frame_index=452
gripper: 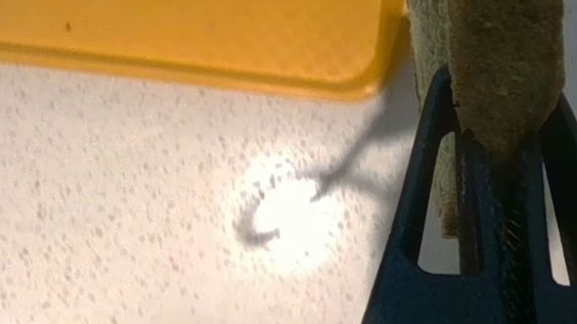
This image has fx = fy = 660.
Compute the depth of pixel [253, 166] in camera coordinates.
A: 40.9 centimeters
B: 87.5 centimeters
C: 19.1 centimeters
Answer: A: 40.9 centimeters
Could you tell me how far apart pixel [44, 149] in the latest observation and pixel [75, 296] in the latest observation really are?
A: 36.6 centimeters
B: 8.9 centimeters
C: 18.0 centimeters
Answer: B: 8.9 centimeters
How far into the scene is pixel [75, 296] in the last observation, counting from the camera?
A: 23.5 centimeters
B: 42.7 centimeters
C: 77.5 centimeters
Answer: B: 42.7 centimeters
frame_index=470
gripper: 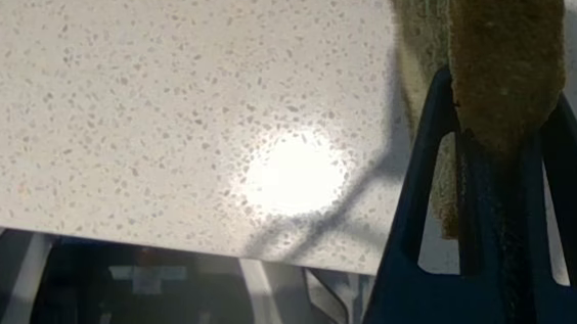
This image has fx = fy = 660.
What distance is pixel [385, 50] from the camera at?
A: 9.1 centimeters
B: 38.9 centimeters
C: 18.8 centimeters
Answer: B: 38.9 centimeters
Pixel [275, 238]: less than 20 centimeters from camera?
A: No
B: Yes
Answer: A: No
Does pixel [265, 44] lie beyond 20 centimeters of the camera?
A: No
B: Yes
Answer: B: Yes
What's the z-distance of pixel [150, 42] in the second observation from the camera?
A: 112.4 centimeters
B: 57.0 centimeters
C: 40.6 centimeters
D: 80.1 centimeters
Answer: C: 40.6 centimeters
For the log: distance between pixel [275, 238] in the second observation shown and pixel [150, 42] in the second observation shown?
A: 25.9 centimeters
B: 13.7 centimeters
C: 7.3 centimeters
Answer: B: 13.7 centimeters
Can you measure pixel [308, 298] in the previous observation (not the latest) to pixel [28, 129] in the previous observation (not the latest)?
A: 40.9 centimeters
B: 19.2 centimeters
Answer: B: 19.2 centimeters
